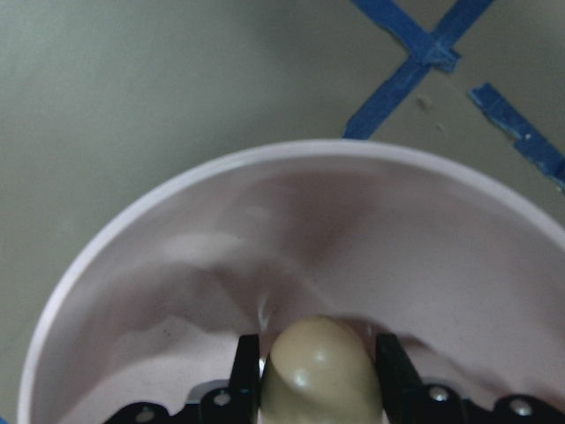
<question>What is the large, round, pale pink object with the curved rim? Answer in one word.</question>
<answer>Bowl</answer>
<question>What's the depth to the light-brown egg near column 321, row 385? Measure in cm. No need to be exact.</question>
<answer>12 centimeters</answer>
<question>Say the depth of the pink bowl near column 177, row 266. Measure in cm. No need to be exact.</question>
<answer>15 centimeters</answer>
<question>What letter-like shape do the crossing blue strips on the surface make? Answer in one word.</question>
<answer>X</answer>
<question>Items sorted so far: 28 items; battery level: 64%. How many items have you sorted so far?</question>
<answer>I have sorted 28 items so far.</answer>
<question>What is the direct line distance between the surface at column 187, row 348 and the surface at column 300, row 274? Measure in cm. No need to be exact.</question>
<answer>5 centimeters</answer>
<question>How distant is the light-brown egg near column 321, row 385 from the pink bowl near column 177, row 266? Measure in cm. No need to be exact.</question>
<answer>6 centimeters</answer>
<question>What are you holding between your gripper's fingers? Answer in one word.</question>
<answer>Egg</answer>
